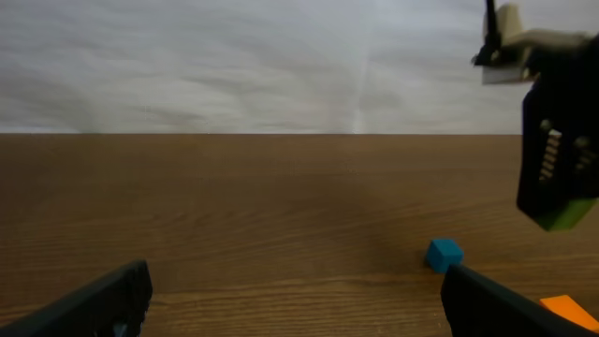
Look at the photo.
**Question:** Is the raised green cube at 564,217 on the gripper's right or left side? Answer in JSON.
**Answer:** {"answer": "right"}

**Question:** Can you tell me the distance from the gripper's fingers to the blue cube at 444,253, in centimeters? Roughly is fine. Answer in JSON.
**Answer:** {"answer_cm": 29}

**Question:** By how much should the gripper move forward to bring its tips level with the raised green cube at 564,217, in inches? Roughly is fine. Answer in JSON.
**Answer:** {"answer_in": 4}

